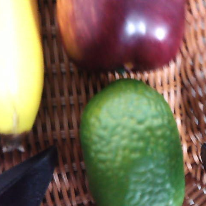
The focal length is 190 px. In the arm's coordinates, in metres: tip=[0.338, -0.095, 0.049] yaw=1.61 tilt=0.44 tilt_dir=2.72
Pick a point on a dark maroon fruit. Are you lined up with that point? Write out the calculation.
Dark maroon fruit: at (122, 32)
Spot straight below the gripper: (131, 150)
Offset right in the picture ≈ -0.012 m
Offset up in the picture ≈ 0.059 m
Picture right, in the arm's axes = (cos(yaw), sin(yaw)) = (cos(1.61), sin(1.61)) = (-0.039, 0.999)
Picture up, in the arm's axes = (-sin(yaw), cos(yaw)) = (-0.999, -0.039)
Move = offset right × picture right + offset up × picture up = -0.012 × (-0.039, 0.999) + 0.059 × (-0.999, -0.039) = (-0.058, -0.014) m
Goal = tip + move = (0.338, -0.095) + (-0.058, -0.014) = (0.280, -0.109) m
Distance to move = √((-0.058)² + (-0.014)²) = 0.060 m
Lined up (within 0.02 m)? 0.060 ≥ 0.02, so no
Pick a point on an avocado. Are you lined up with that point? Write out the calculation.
Avocado: at (133, 146)
Spot straight below the gripper: (131, 150)
Offset right in the picture ≈ -0.006 m
Offset up in the picture ≈ 0.008 m
Picture right, in the arm's axes = (cos(yaw), sin(yaw)) = (cos(1.61), sin(1.61)) = (-0.039, 0.999)
Picture up, in the arm's axes = (-sin(yaw), cos(yaw)) = (-0.999, -0.039)
Move = offset right × picture right + offset up × picture up = -0.006 × (-0.039, 0.999) + 0.008 × (-0.999, -0.039) = (-0.008, -0.006) m
Goal = tip + move = (0.338, -0.095) + (-0.008, -0.006) = (0.330, -0.101) m
Distance to move = √((-0.008)² + (-0.006)²) = 0.010 m
Lined up (within 0.02 m)? 0.010 < 0.02, so yes
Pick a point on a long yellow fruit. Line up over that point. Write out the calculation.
Long yellow fruit: at (13, 64)
Spot straight below the gripper: (131, 150)
Offset right in the picture ≈ -0.059 m
Offset up in the picture ≈ 0.046 m
Picture right, in the arm's axes = (cos(yaw), sin(yaw)) = (cos(1.61), sin(1.61)) = (-0.039, 0.999)
Picture up, in the arm's axes = (-sin(yaw), cos(yaw)) = (-0.999, -0.039)
Move = offset right × picture right + offset up × picture up = -0.059 × (-0.039, 0.999) + 0.046 × (-0.999, -0.039) = (-0.044, -0.061) m
Goal = tip + move = (0.338, -0.095) + (-0.044, -0.061) = (0.294, -0.156) m
Distance to move = √((-0.044)² + (-0.061)²) = 0.075 m
Lined up to begin with (within 0.02 m)? 0.075 ≥ 0.02, so no
